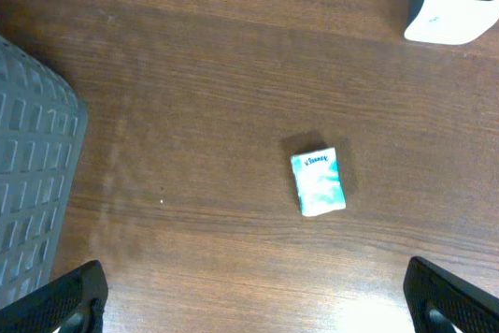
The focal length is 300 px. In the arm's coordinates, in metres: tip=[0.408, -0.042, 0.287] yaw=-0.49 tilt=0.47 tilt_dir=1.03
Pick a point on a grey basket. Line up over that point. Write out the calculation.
Grey basket: at (5, 168)
Where the gripper would land: (252, 198)
Error right in the image ≈ -0.202 m
Error up in the image ≈ 0.035 m
Image right, in the arm's axes = (cos(yaw), sin(yaw)) = (cos(-0.49), sin(-0.49)) = (0.882, -0.471)
Image up, in the arm's axes = (-sin(yaw), cos(yaw)) = (0.471, 0.882)
Move = error right * image right + error up * image up = -0.202 * (0.882, -0.471) + 0.035 * (0.471, 0.882) = (-0.162, 0.126) m
New position = tip + move = (0.408, -0.042) + (-0.162, 0.126) = (0.246, 0.084) m
Distance to move = sqrt((-0.162)^2 + 0.126^2) = 0.205 m
Lined up before the move (within 0.02 m)? 0.205 >= 0.02, so no
